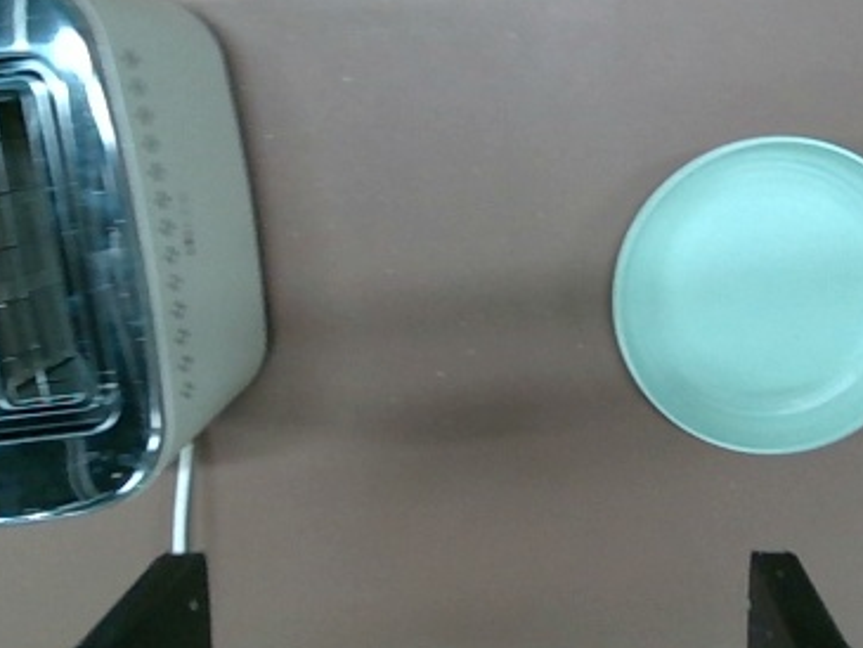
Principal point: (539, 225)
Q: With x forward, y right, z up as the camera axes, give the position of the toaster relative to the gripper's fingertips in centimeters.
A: (22.0, -19.1, 11.2)
